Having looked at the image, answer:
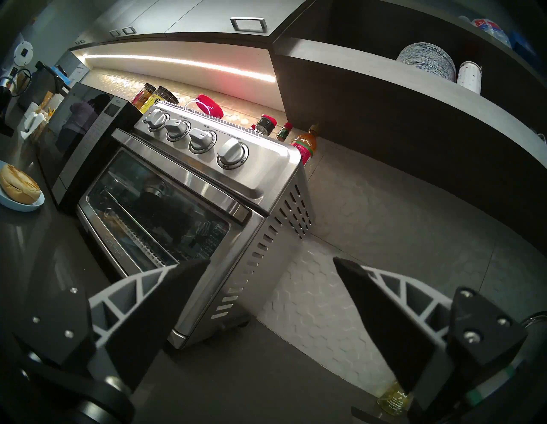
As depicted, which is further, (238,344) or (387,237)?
(387,237)

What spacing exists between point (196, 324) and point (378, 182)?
613 millimetres

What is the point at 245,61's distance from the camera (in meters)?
0.60

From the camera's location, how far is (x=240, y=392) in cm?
26.6

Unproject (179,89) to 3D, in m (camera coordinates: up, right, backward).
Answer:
(0.618, -0.480, -1.020)

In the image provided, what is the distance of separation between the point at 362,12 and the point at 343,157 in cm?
50.0

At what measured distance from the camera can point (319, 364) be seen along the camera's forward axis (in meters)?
0.51

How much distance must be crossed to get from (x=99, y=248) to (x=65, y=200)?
0.20 m

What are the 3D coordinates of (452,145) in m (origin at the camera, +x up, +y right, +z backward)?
(0.143, 0.421, -0.416)

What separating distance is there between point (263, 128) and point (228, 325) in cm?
44.0

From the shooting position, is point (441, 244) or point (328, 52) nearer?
point (328, 52)

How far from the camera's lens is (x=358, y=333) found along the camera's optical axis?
0.52m

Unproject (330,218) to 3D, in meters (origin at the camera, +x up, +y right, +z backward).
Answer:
(-0.035, 0.183, -0.630)

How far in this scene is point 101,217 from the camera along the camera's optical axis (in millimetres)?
353

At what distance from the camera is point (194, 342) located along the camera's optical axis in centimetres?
27.8

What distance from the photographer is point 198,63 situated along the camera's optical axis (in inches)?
30.91

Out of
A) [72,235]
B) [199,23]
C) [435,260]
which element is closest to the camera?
[72,235]

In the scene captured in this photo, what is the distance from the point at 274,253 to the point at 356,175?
419 mm

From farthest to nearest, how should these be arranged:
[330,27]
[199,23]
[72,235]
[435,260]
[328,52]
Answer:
[330,27] > [199,23] > [435,260] > [328,52] > [72,235]

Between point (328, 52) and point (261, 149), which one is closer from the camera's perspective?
point (261, 149)

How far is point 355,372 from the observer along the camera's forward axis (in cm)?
48.8

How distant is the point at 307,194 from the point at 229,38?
491mm

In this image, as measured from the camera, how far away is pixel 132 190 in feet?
1.16
